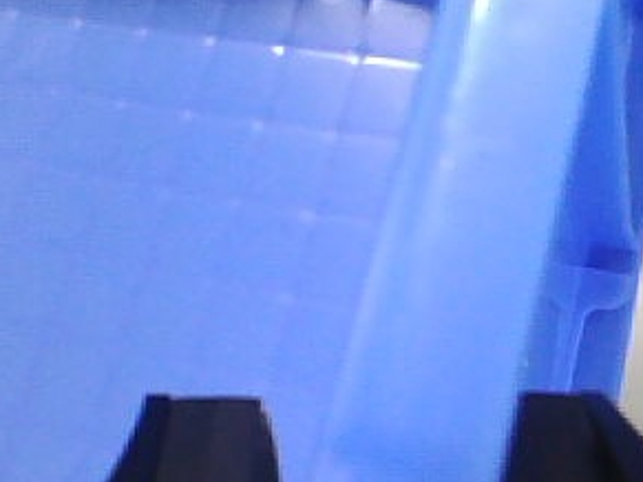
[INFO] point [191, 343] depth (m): 0.247
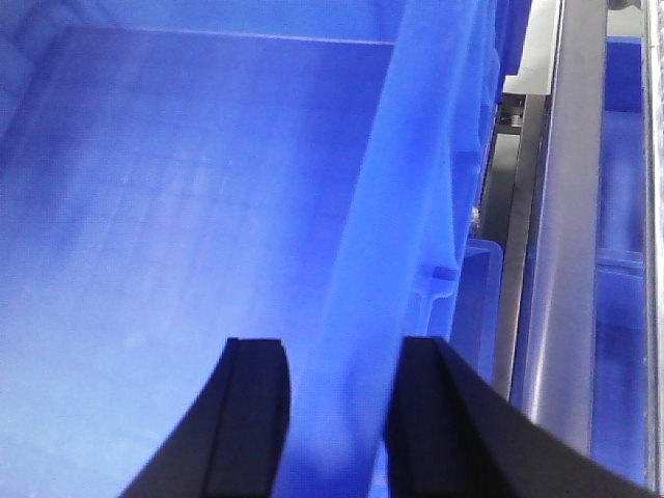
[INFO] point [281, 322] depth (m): 0.265
